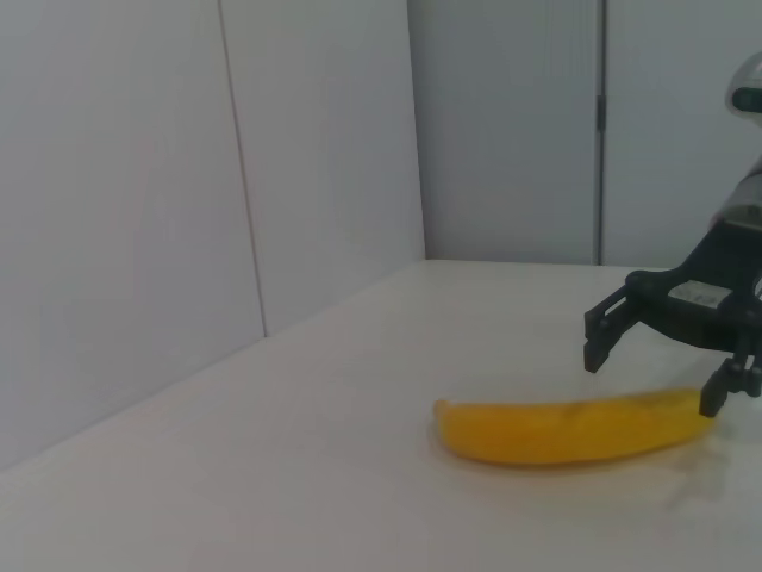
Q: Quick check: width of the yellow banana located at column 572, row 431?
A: 0.037m.
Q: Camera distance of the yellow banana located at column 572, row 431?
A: 0.436m.
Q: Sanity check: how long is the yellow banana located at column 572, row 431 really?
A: 0.171m.
